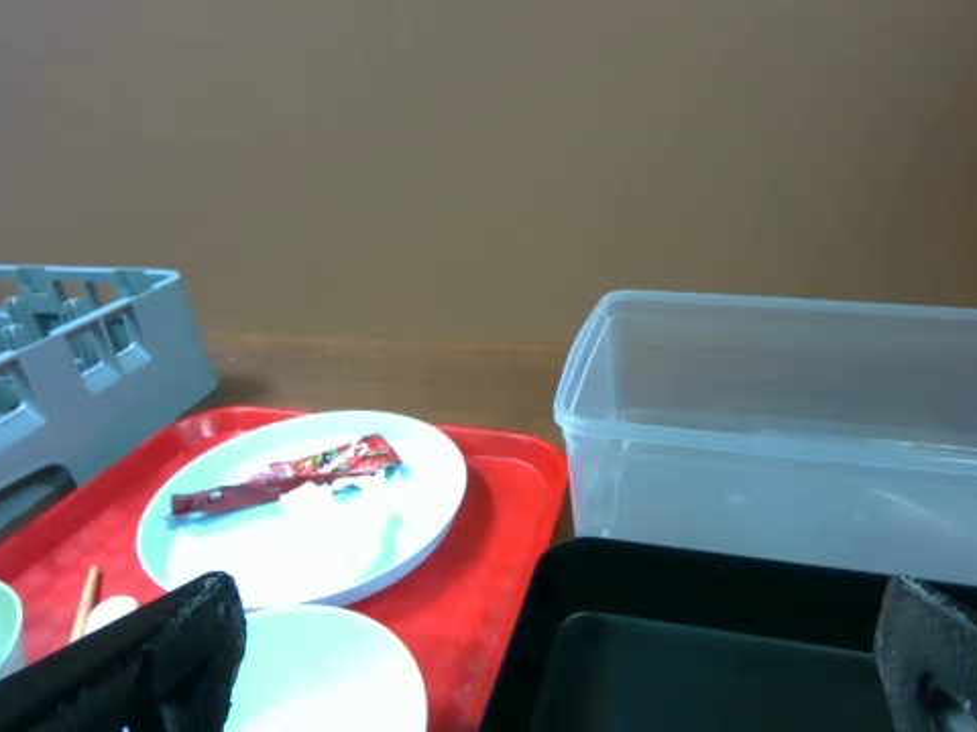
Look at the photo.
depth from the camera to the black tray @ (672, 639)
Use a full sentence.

The camera is separated from the black tray @ (672, 639) by 31.4 cm.

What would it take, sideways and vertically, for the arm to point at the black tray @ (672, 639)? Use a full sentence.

The alignment correction needed for the black tray @ (672, 639) in the gripper frame is 5.3 cm right and 17.9 cm down.

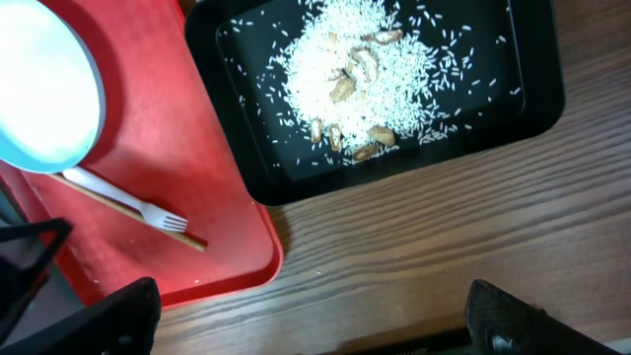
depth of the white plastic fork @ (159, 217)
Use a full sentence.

The camera is separated from the white plastic fork @ (159, 217) by 36.6 cm.

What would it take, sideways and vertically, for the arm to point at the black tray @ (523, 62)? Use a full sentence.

The alignment correction needed for the black tray @ (523, 62) in the gripper frame is 17.5 cm right and 4.8 cm up.

